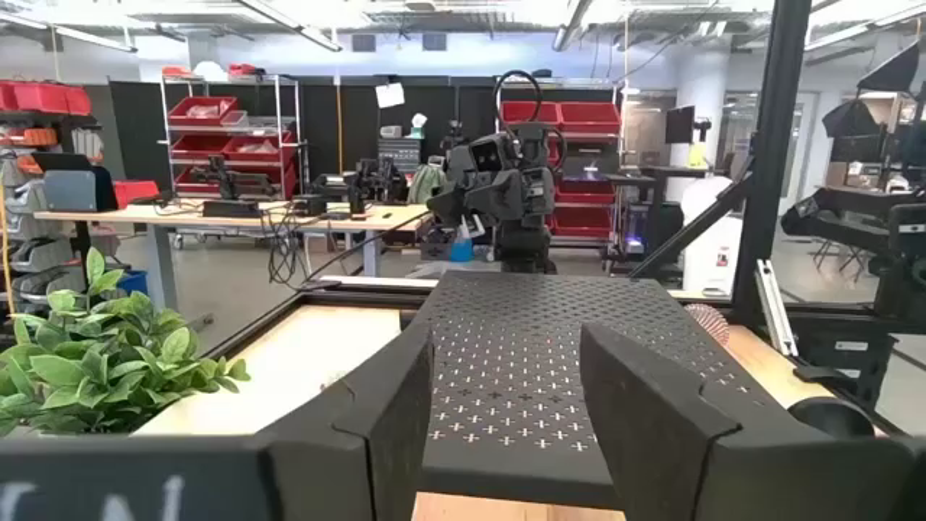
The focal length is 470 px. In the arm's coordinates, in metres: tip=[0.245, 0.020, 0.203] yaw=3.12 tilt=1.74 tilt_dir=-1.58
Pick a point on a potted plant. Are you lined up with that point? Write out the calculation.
Potted plant: pixel (94, 348)
Spot straight below the gripper: below the picture
Offset right in the picture ≈ -0.254 m
Offset up in the picture ≈ 0.186 m
Picture right, in the arm's axes = (cos(yaw), sin(yaw)) = (cos(3.12), sin(3.12)) = (-1.000, 0.022)
Picture up, in the arm's axes = (-sin(yaw), cos(yaw)) = (-0.022, -1.000)
Move = offset right * picture right + offset up * picture up = -0.254 * (-1.000, 0.022) + 0.186 * (-0.022, -1.000) = (0.250, -0.192) m
Target = tip + move = (0.245, 0.020) + (0.250, -0.192) = (0.495, -0.172) m
Length of the move = sqrt(0.250^2 + (-0.192)^2) = 0.315 m
Lined up (within 0.02 m)? 0.315 >= 0.02, so no
